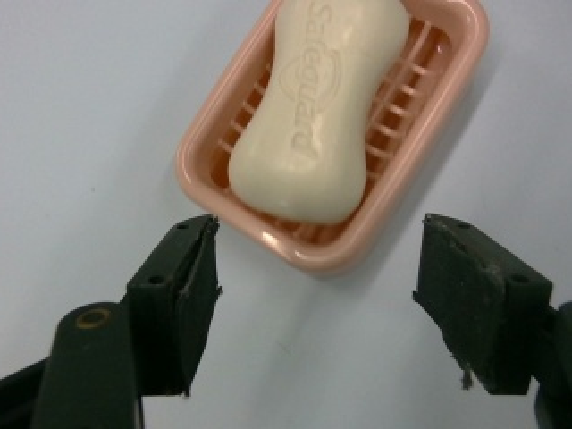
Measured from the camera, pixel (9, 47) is 230 mm away.
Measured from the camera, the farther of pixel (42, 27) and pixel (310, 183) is pixel (42, 27).
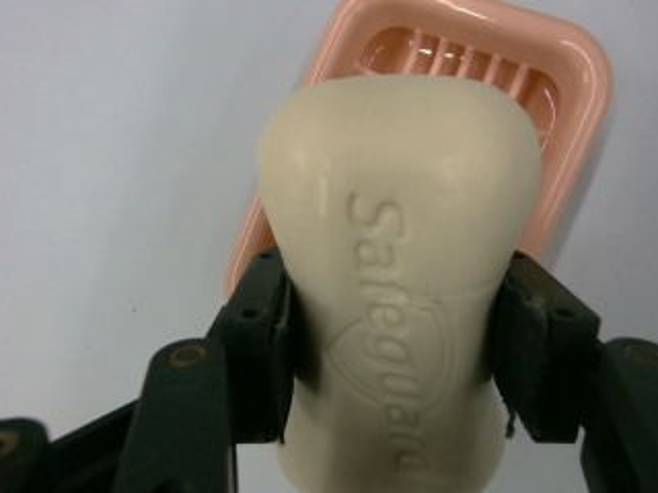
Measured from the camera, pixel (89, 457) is 64 mm away.
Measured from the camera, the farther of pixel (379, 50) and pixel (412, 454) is pixel (379, 50).
